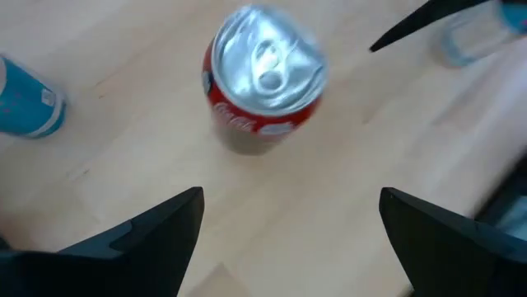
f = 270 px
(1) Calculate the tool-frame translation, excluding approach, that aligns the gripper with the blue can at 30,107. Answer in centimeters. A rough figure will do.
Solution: Aligning the claw with the blue can at 30,107 in the gripper's own frame takes 18 cm left and 2 cm up.
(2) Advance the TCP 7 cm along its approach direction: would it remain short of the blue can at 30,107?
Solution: yes
